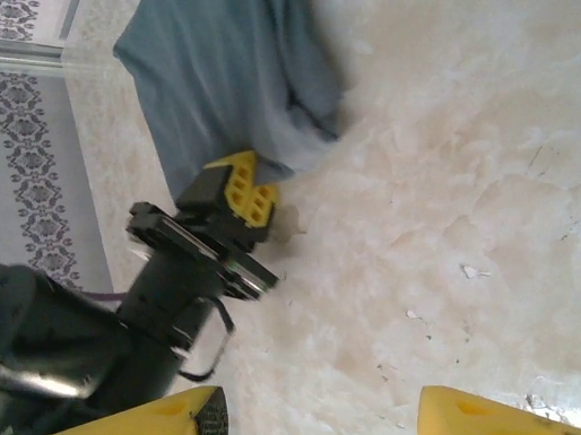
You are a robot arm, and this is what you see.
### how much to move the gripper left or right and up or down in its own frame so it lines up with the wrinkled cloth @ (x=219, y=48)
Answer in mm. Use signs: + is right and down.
-76, -57

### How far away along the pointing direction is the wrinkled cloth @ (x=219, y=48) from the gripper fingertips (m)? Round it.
0.31

